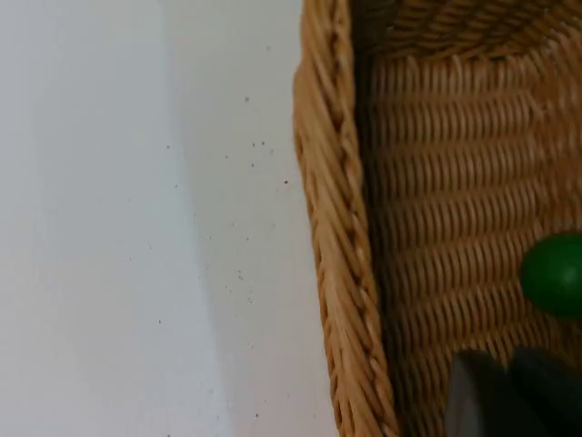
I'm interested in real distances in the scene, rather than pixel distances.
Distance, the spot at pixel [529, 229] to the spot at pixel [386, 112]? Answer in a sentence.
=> The distance of the spot at pixel [529, 229] from the spot at pixel [386, 112] is about 9.7 centimeters.
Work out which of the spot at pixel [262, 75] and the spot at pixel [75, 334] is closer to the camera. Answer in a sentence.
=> In the comparison between the spot at pixel [262, 75] and the spot at pixel [75, 334], the closer to the camera is the spot at pixel [75, 334].
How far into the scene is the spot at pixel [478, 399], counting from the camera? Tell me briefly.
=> The spot at pixel [478, 399] sits 9.4 centimeters from the camera.
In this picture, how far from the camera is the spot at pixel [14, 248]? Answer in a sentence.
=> The estimated depth of the spot at pixel [14, 248] from the camera is 19.9 centimeters.
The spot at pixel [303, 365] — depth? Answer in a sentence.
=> Judging by eye, the spot at pixel [303, 365] is 24.9 centimeters from the camera.
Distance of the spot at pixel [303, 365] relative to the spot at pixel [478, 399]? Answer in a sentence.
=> The actual distance between the spot at pixel [478, 399] and the spot at pixel [303, 365] is close to 16.1 centimeters.
